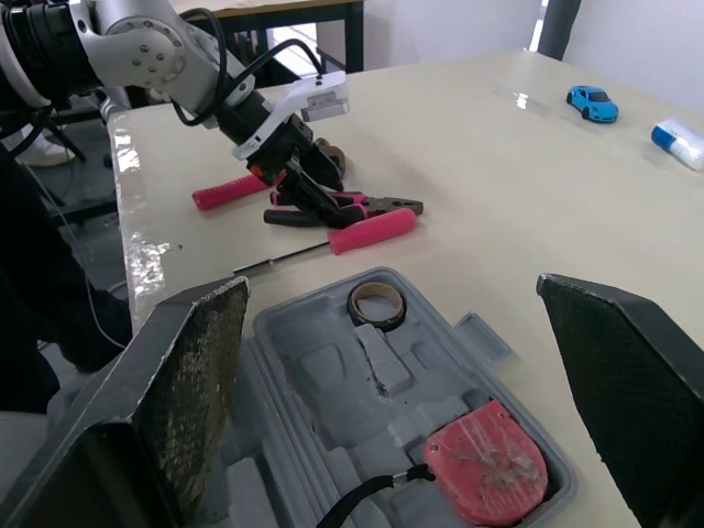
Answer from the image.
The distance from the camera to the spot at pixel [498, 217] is 449 mm.
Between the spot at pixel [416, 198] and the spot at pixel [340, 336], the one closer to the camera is the spot at pixel [340, 336].
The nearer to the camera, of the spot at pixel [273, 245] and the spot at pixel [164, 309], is the spot at pixel [164, 309].
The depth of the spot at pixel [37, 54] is 286 mm.
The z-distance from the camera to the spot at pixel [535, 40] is 984 mm.
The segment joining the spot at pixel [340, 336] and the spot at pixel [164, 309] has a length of 247 mm.
